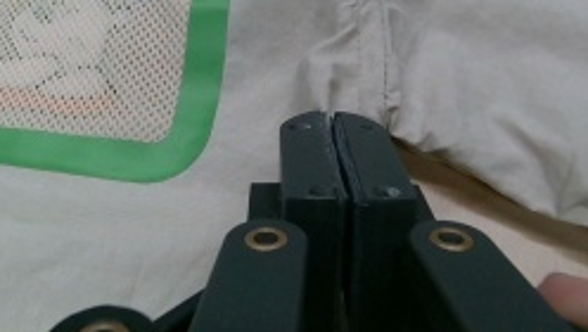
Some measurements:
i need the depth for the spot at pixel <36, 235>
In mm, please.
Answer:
118 mm.
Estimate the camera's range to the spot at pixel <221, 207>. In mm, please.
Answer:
125 mm.
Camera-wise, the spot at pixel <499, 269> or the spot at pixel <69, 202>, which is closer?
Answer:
The spot at pixel <499, 269>.
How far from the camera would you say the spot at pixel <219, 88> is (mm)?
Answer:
145 mm.
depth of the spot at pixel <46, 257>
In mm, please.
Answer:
115 mm.
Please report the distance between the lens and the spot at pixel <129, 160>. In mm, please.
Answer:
136 mm.
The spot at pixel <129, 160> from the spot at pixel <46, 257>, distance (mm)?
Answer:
32 mm.
